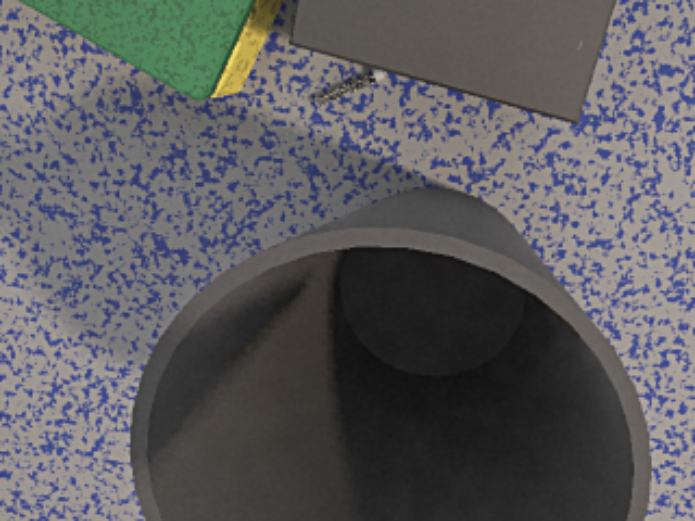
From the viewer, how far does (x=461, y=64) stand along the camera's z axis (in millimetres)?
158

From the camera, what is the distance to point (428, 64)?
16.0 cm

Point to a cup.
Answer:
(396, 439)

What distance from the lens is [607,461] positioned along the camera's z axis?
0.129 m

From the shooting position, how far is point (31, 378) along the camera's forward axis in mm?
256

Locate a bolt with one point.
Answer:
(352,87)

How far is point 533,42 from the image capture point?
15.4cm

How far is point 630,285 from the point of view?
20.8 cm

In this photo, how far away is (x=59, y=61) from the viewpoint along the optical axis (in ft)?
0.730
